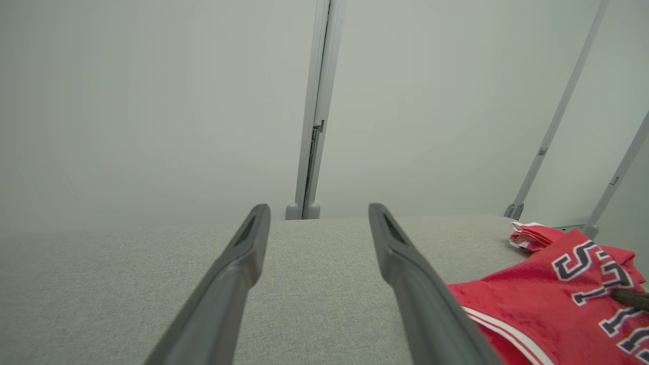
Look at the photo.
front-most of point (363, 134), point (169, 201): point (169, 201)
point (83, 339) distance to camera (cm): 19
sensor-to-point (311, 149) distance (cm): 73
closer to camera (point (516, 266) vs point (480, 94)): point (516, 266)
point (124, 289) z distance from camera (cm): 24
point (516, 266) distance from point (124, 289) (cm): 42
